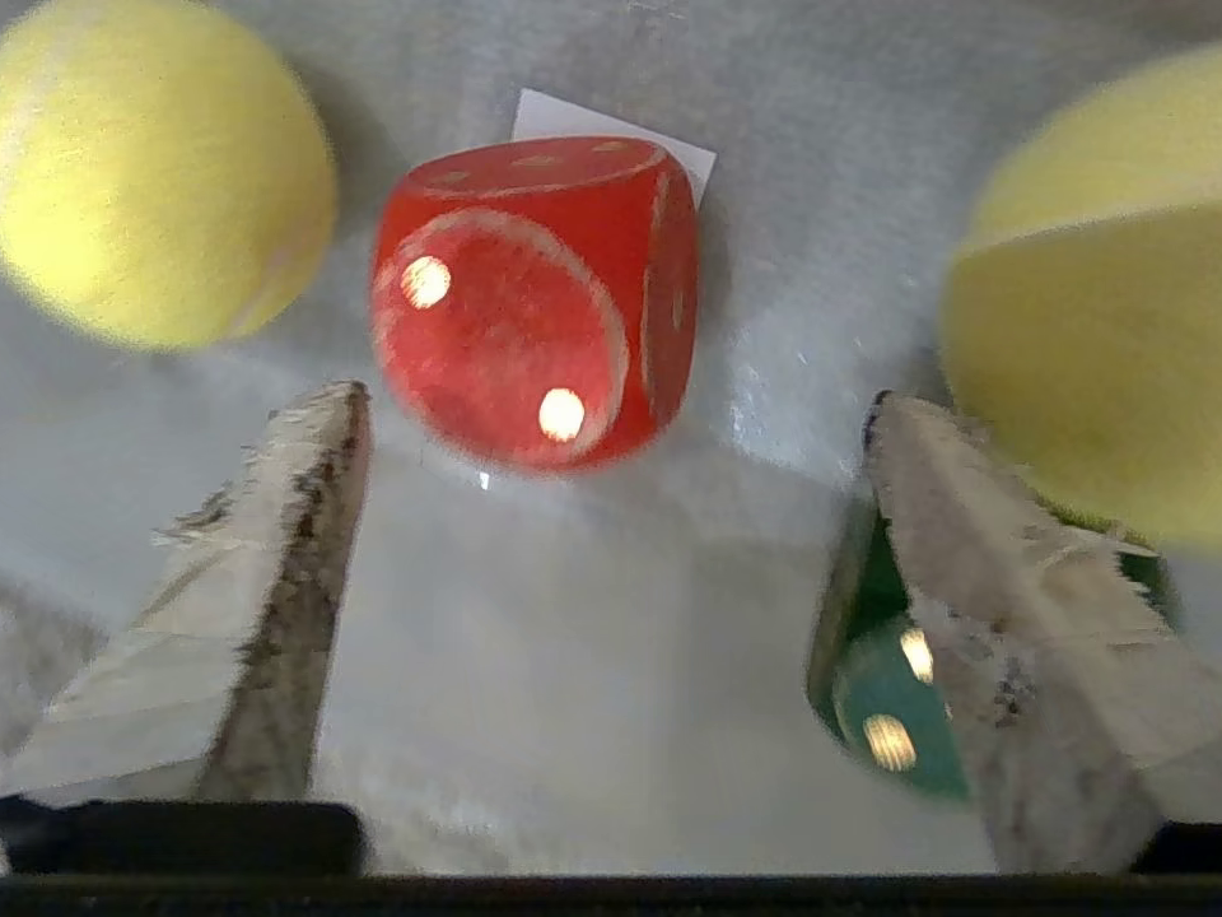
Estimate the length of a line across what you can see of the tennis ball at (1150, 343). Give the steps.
True span ≈ 6.3 cm
Edges: (1150, 66), (1150, 538)
Span in the image = 538 − 66 = 472 px
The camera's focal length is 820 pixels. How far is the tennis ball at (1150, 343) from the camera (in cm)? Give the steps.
Distance from the camera = focal length × true span ÷ span in the image = 820 × 6.3 ÷ 472 = 10.9 cm
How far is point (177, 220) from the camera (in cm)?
15.5
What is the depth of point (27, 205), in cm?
14.8
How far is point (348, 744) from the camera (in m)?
0.319
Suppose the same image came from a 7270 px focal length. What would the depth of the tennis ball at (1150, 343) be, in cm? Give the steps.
Distance from the camera = focal length × true span ÷ span in the image = 7270 × 6.3 ÷ 472 = 97.0 cm
